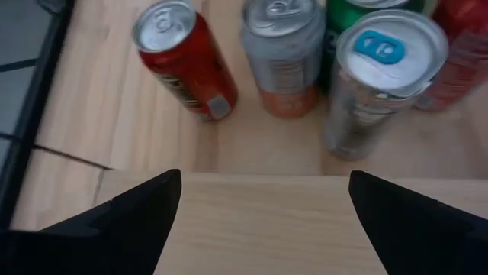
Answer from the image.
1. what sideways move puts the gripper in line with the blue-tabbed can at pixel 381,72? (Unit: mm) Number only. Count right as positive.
62
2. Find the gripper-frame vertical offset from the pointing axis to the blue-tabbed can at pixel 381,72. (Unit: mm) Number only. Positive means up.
44
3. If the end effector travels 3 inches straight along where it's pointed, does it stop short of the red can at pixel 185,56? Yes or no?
yes
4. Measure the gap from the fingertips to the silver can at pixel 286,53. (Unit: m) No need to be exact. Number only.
0.11
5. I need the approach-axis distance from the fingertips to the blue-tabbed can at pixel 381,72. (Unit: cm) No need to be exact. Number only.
4
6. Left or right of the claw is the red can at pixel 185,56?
left
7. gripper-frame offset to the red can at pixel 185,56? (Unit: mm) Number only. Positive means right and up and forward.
[-58, 51, 107]
